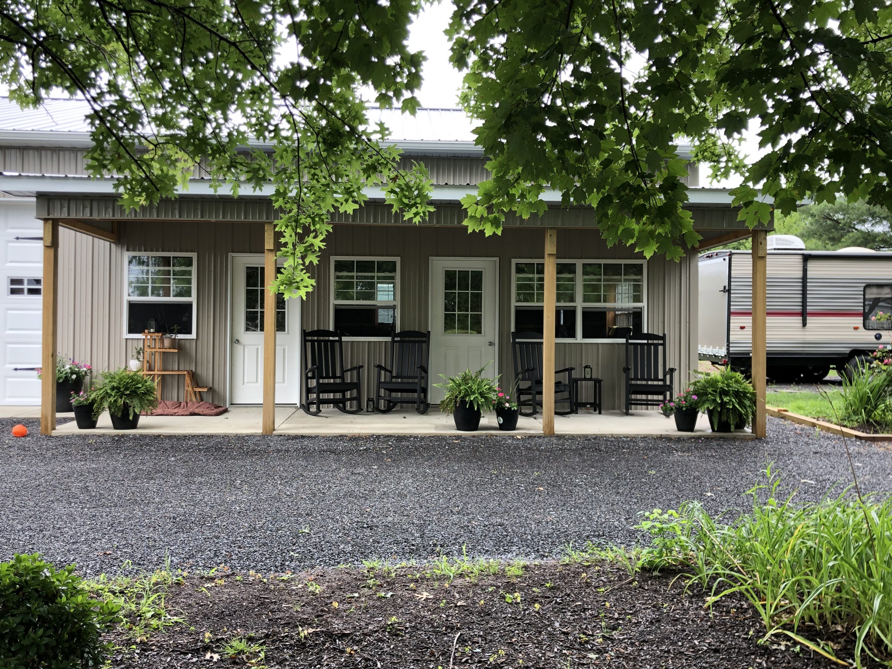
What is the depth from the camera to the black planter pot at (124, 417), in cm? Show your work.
Edges: (109, 415), (139, 415)
Physical span across the view ≈ 30.8 cm
Span in the image = 139 − 109 = 30 px
Focal length ≈ 660 px
Distance = focal length × physical span / span in the image = 660 × 30.8 / 30 = 677.6 cm
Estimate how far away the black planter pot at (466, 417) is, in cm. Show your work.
Edges: (466, 401), (466, 431)
Physical span across the view ≈ 31.7 cm
Span in the image = 431 − 401 = 30 px
Distance = focal length × physical span / span in the image = 660 × 31.7 / 30 = 697.4 cm
